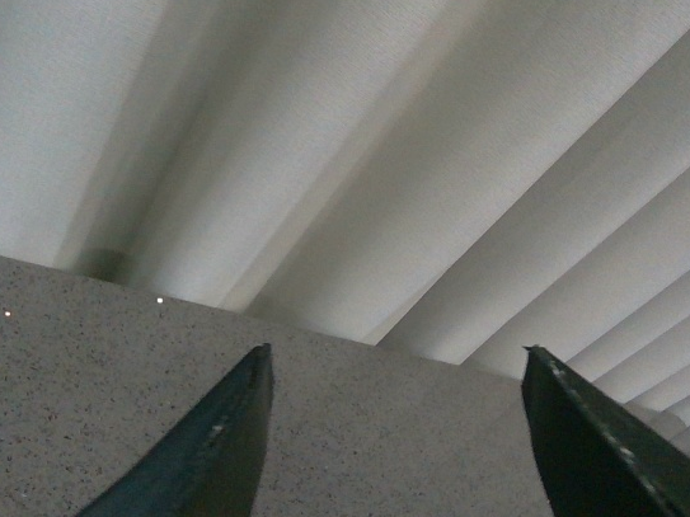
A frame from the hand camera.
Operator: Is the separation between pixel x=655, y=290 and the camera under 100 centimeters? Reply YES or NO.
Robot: YES.
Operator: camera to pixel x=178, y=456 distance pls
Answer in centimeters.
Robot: About 6.8 centimeters.
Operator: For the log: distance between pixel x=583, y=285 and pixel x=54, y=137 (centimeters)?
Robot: About 55.5 centimeters.
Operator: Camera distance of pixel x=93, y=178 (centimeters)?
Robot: About 31.6 centimeters.
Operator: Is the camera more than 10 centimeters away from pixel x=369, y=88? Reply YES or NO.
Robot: YES.
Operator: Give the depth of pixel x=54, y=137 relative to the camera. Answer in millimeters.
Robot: About 288 millimeters.
